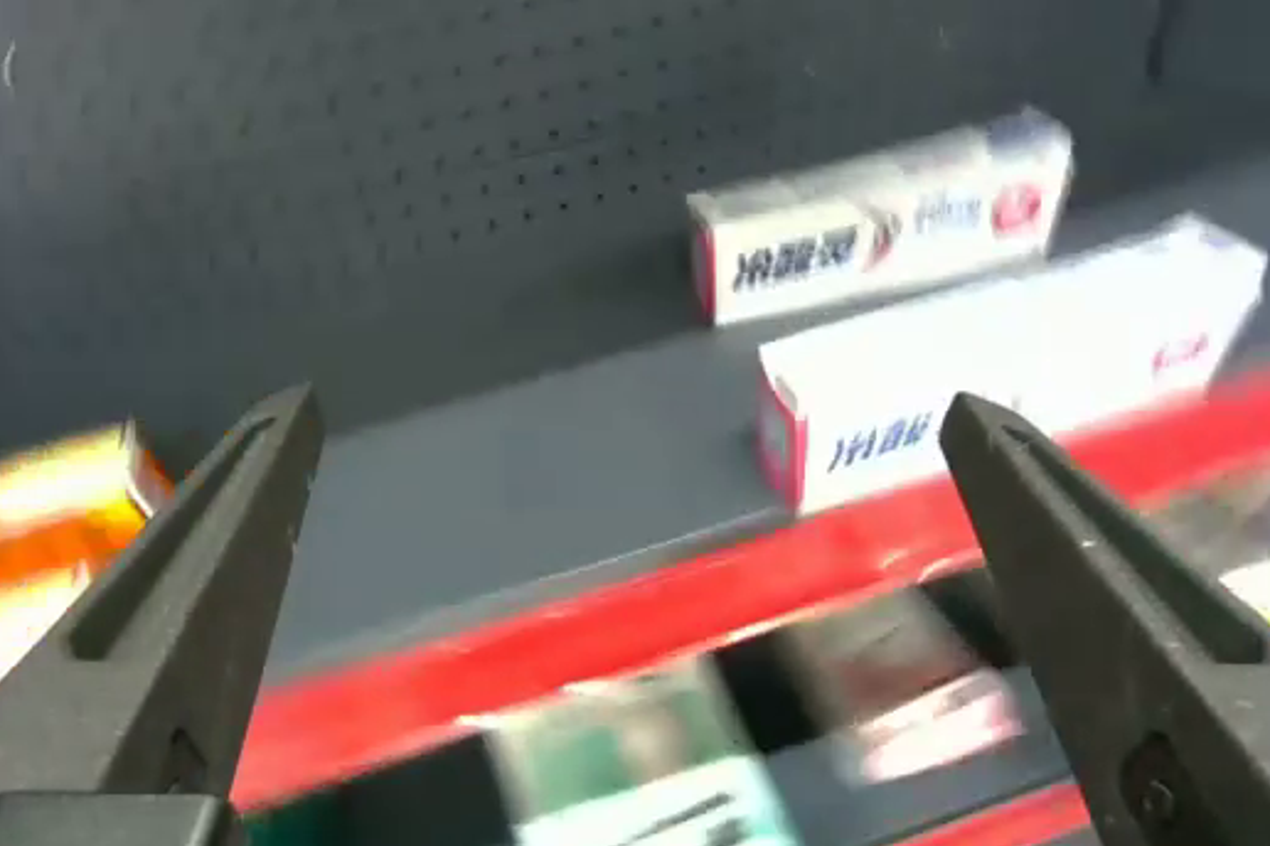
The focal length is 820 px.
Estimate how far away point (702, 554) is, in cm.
32.0
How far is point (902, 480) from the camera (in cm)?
32.3
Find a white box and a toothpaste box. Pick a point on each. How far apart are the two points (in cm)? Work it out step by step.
White box: pixel (1084, 338), depth: about 29.3 cm
Toothpaste box: pixel (882, 222), depth: about 41.0 cm
Gap across the image: about 8.0 cm
Depth gap = 41.0 - 29.3 = 11.7 cm
Straight-line distance = sqrt(gap across the image^2 + depth gap^2) = sqrt(8.0^2 + 11.7^2) = 14.2 cm
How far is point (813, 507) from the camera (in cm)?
32.2
